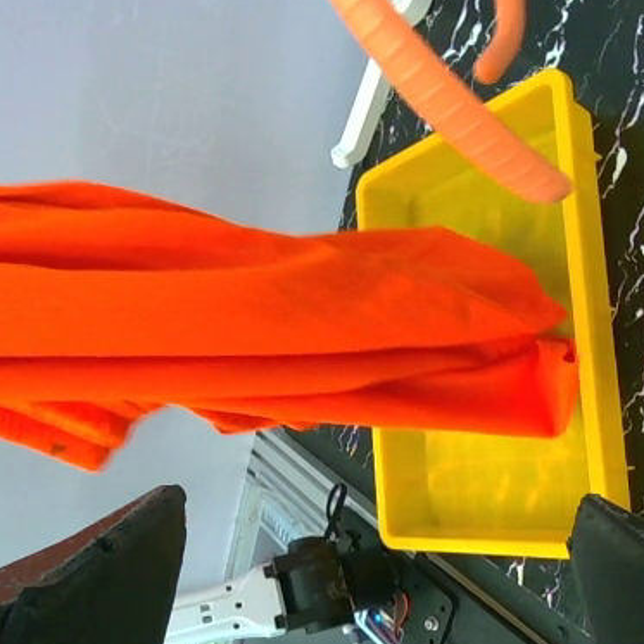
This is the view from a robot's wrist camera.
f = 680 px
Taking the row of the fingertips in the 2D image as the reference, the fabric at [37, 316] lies above it.
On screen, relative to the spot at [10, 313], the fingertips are lower.
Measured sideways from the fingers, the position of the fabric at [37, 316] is 13.5 cm to the left.
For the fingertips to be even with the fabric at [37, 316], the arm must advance 12.3 cm.
